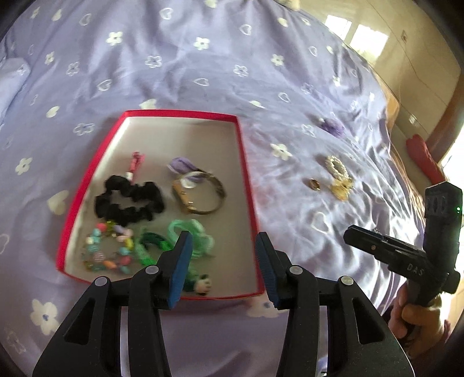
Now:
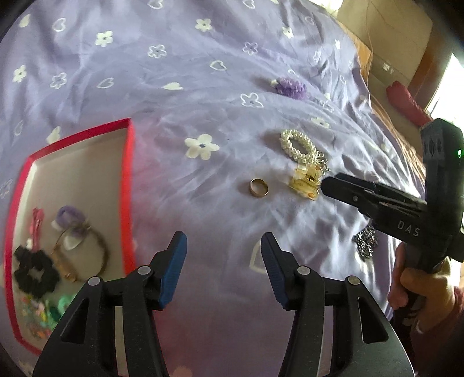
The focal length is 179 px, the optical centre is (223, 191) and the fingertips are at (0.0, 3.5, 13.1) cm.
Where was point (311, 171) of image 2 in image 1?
[344, 182]
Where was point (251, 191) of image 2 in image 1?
[310, 185]
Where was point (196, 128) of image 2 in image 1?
[276, 138]
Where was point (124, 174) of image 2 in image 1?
[242, 152]
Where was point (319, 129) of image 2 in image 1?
[350, 161]
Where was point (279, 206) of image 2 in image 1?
[325, 198]
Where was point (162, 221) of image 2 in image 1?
[262, 187]
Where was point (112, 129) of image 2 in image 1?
[219, 119]
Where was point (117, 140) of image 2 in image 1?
[220, 128]
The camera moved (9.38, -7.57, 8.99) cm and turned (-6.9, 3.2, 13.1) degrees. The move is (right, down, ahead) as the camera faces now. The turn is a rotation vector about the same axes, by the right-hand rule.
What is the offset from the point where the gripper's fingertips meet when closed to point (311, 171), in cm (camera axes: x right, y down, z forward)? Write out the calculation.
In image 1: (344, 182)
Lens distortion: too large to triangulate
Depth ≈ 19.5 cm
Right of the camera ≈ 10.5 cm
Down from the camera ≈ -2.3 cm
From the fingertips = (right, down, depth) - fingertips = (10.5, -2.3, 19.5) - (0.0, 3.5, 13.1) = (10.5, -5.8, 6.4) cm
Between the fingers? no
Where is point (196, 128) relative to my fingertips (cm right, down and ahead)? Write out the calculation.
In image 1: (276, 138)
Lens distortion: too large to triangulate
Depth ≈ 23.2 cm
Right of the camera ≈ -3.7 cm
Down from the camera ≈ -8.6 cm
From the fingertips = (right, down, depth) - fingertips = (-3.7, -8.6, 23.2) - (0.0, 3.5, 13.1) = (-3.7, -12.1, 10.1) cm
Between the fingers? no
